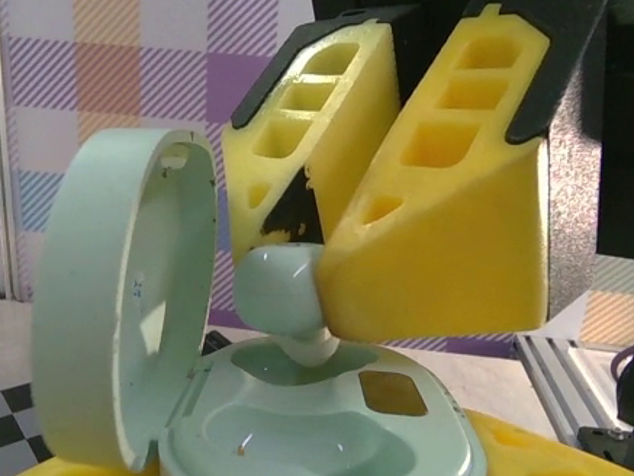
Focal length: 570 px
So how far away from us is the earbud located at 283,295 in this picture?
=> It's roughly 8.1 cm from the lens.
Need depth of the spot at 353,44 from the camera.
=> Its depth is about 11.7 cm.
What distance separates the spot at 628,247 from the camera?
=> Roughly 13.4 cm.
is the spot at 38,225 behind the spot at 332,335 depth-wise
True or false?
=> true
